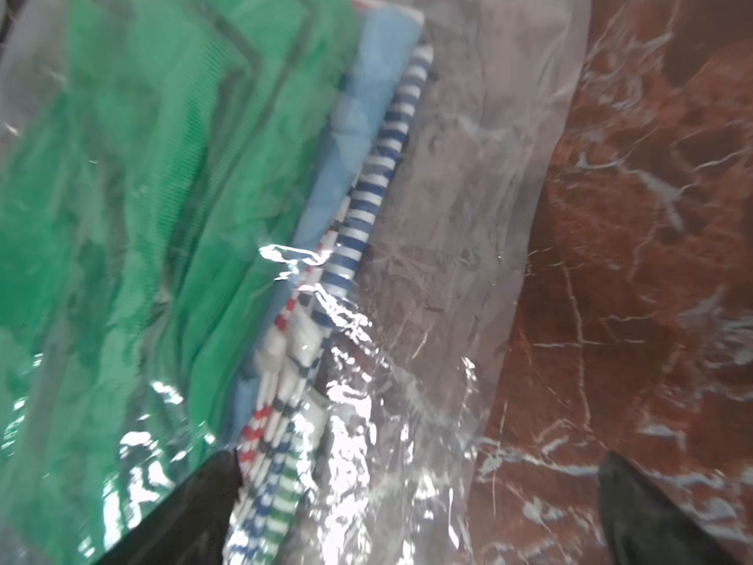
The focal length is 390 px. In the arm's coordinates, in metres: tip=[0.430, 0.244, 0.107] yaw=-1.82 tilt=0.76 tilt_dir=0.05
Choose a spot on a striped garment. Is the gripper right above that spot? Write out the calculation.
Striped garment: at (275, 447)
Where the gripper would land: (469, 416)
Gap right in the picture: about -0.084 m
Gap up in the picture: about -0.012 m
Picture right, in the arm's axes = (cos(yaw), sin(yaw)) = (cos(-1.82), sin(-1.82)) = (-0.247, -0.969)
Picture up, in the arm's axes = (-sin(yaw), cos(yaw)) = (0.969, -0.247)
Move = gap right * picture right + gap up * picture up = -0.084 * (-0.247, -0.969) + (-0.012) * (0.969, -0.247) = (0.009, 0.084) m
Target = tip + move = (0.430, 0.244) + (0.009, 0.084) = (0.439, 0.328) m
Length of the move = sqrt(0.009^2 + 0.084^2) = 0.084 m
Lined up (within 0.02 m)? 0.084 >= 0.02, so no
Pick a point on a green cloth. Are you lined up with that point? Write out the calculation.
Green cloth: at (158, 174)
Where the gripper would land: (469, 416)
Gap right in the picture: about -0.116 m
Gap up in the picture: about 0.092 m
Picture right, in the arm's axes = (cos(yaw), sin(yaw)) = (cos(-1.82), sin(-1.82)) = (-0.247, -0.969)
Picture up, in the arm's axes = (-sin(yaw), cos(yaw)) = (0.969, -0.247)
Move = gap right * picture right + gap up * picture up = -0.116 * (-0.247, -0.969) + 0.092 * (0.969, -0.247) = (0.118, 0.090) m
Target = tip + move = (0.430, 0.244) + (0.118, 0.090) = (0.548, 0.334) m
Length of the move = sqrt(0.118^2 + 0.090^2) = 0.148 m
Lined up (within 0.02 m)? 0.148 >= 0.02, so no
